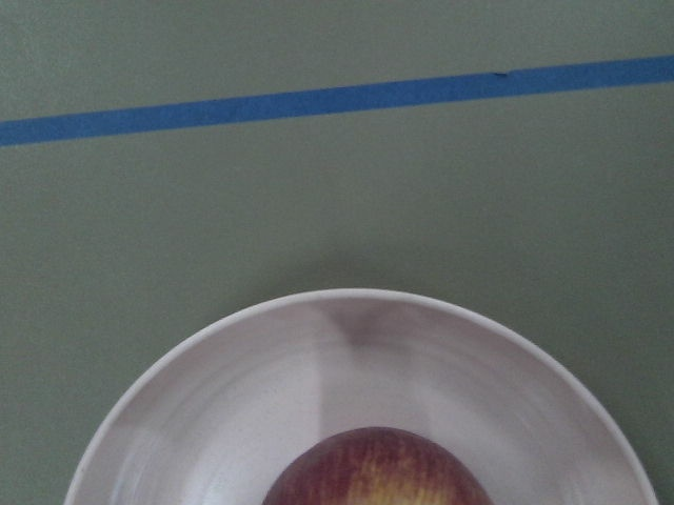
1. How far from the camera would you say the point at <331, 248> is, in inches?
7.4in
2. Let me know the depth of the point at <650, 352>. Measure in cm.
17.9cm
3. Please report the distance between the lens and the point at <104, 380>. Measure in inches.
7.5in
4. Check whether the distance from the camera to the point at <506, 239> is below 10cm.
no
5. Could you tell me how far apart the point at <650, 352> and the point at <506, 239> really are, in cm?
6.7cm
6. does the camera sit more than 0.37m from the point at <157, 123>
no
